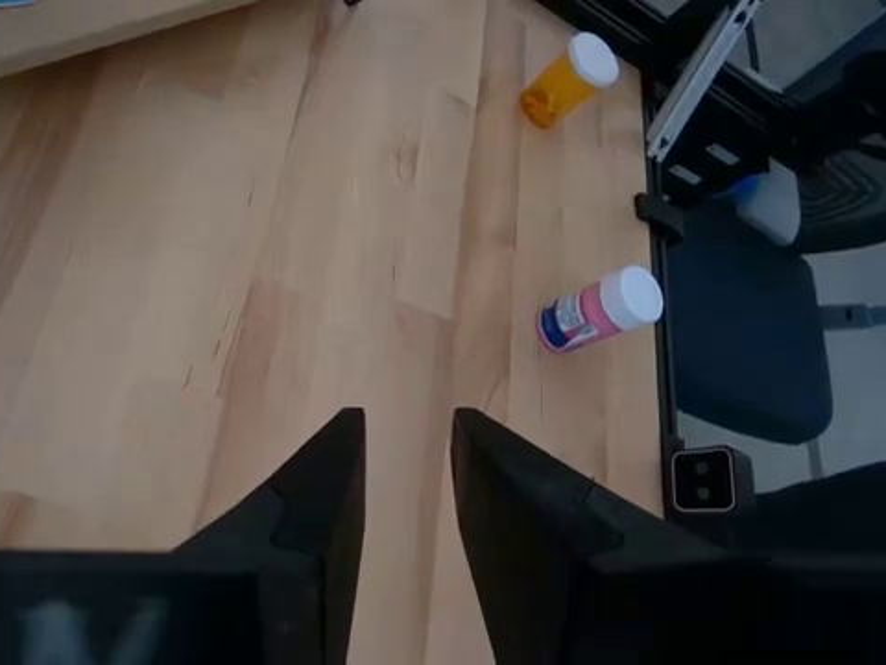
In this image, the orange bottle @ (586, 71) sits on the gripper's right.
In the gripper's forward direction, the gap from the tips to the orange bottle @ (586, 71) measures 39.6 centimeters.
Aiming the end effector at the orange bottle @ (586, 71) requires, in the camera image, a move up.
